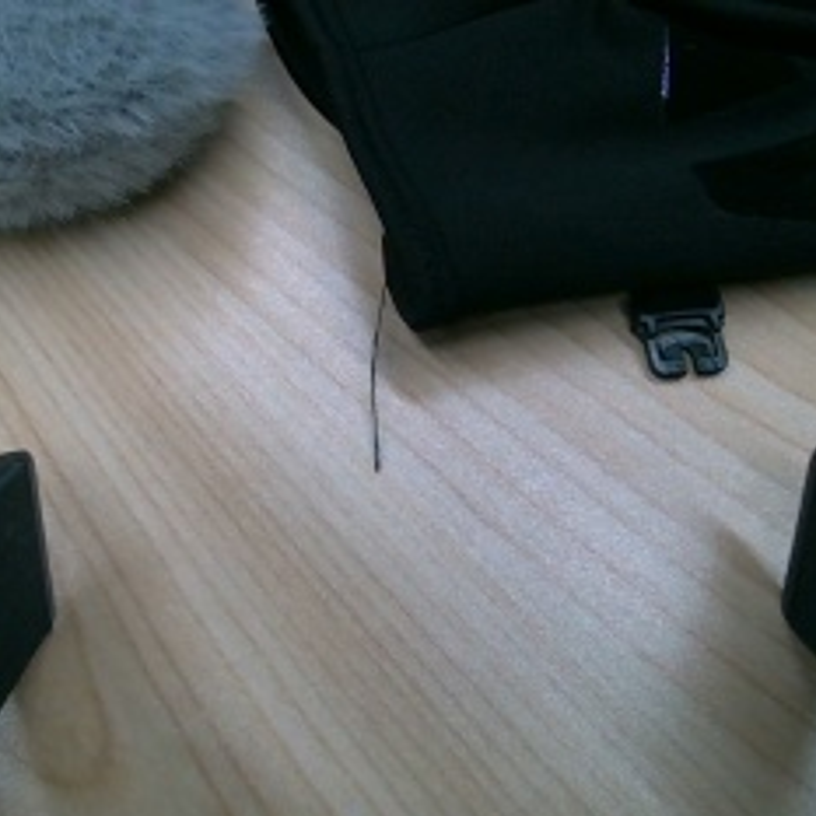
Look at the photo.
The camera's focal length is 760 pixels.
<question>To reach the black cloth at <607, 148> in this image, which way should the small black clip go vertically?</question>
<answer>up</answer>
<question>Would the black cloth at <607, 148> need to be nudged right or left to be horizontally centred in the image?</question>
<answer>left</answer>
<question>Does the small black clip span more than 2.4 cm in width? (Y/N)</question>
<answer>N</answer>
